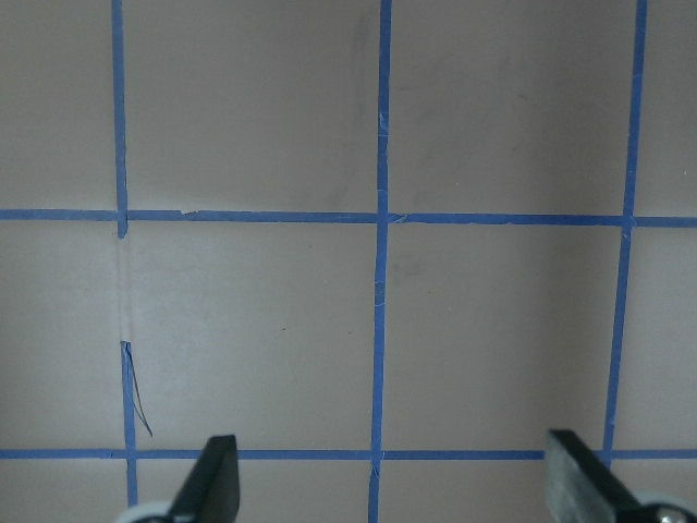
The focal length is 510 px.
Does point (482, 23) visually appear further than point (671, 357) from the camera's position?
No

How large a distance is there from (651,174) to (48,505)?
0.688 m

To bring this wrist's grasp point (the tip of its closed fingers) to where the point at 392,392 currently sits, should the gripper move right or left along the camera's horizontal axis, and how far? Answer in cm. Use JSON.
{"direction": "right", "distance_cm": 3.0}

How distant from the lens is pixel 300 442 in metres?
0.514

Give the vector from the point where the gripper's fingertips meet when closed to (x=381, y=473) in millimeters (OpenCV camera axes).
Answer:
(20, 160, 360)

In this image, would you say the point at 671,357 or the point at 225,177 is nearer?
the point at 225,177

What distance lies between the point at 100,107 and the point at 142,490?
14.98 inches

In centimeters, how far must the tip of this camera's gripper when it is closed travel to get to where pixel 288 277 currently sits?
34.3

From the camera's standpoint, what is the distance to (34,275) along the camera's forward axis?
48.6 cm

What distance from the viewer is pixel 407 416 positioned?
51.3cm

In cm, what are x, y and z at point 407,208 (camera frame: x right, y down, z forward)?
(5.5, -5.1, 48.7)

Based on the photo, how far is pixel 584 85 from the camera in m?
0.476

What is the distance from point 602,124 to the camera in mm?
481

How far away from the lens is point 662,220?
19.46 inches

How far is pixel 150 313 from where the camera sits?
0.493m

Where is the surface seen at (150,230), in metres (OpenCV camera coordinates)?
(-0.191, -0.030, 0.483)

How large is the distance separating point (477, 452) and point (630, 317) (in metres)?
0.205

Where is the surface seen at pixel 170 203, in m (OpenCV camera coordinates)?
(-0.171, -0.055, 0.481)

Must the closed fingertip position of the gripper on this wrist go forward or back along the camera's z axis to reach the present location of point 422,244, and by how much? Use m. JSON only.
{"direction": "forward", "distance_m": 0.331}

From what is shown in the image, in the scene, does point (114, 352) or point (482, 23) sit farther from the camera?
point (114, 352)

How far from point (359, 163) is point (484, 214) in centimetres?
12.9

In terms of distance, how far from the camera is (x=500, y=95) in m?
0.475

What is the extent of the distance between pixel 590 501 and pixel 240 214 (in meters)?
0.413

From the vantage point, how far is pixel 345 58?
468mm

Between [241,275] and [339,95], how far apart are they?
0.637ft
